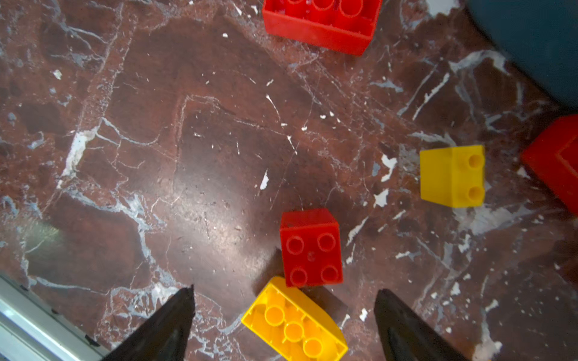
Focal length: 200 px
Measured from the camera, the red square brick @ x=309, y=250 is 11.0 centimetres away.
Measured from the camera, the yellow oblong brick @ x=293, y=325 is 13.3 centimetres away.
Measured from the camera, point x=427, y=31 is 13.3 centimetres away.
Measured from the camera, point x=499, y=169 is 13.8 centimetres away.
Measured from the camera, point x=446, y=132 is 13.7 centimetres away.
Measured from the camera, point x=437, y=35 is 13.3 centimetres away.
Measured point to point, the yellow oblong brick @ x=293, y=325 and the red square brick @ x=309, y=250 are 5.8 centimetres apart.
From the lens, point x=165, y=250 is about 15.4 centimetres away.
